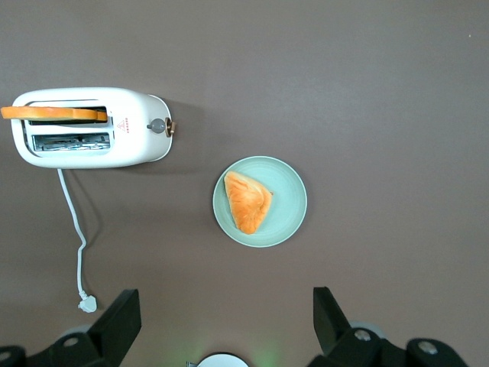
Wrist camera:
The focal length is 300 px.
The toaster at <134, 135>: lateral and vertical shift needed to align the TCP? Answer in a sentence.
Centering the claw on the toaster at <134, 135> means moving it 6.8 inches to the left and 3.5 inches up.
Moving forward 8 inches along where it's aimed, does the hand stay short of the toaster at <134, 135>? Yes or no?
Yes.
